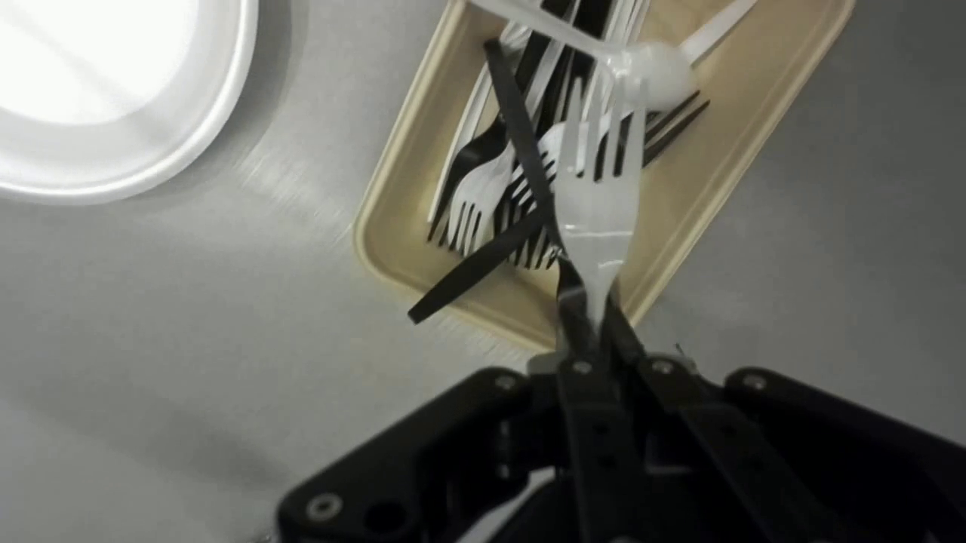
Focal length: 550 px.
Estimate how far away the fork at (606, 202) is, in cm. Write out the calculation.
True size ≈ 2.7 cm
Edge pixels: (554, 197), (637, 206)
Size in the image = √((637 - 554)² + (206 - 197)²) = 83 px
Depth = focal length × true size / size in the image = 550 × 2.7 / 83 = 17.9 cm
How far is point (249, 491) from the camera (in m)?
0.386
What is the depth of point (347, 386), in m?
0.350
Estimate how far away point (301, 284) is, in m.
0.321
